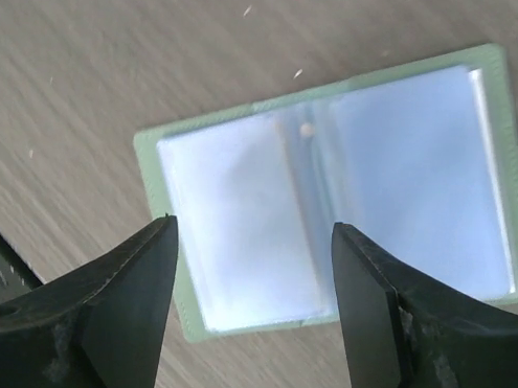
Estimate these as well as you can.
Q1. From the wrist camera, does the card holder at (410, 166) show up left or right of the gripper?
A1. right

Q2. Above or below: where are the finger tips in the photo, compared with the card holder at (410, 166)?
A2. below

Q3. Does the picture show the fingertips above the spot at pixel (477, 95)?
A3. no

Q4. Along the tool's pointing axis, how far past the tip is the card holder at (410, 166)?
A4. ~40 mm

